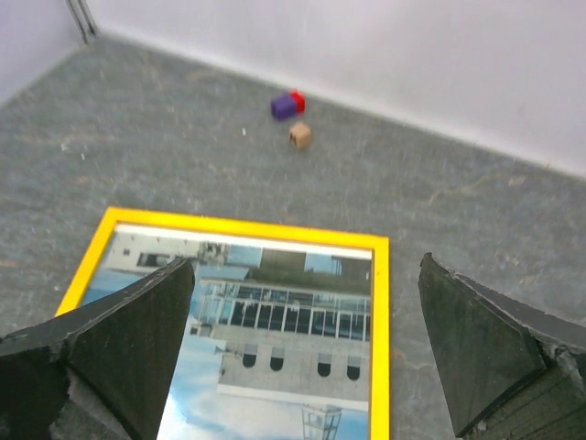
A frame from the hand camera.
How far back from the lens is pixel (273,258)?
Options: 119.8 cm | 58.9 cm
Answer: 58.9 cm
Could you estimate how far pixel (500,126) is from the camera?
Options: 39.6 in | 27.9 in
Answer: 27.9 in
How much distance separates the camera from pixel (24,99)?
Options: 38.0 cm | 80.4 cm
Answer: 80.4 cm
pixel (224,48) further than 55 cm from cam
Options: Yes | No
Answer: Yes
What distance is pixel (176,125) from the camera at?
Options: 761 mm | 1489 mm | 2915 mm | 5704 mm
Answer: 761 mm
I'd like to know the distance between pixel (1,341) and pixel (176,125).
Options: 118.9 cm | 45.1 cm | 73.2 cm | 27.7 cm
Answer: 73.2 cm
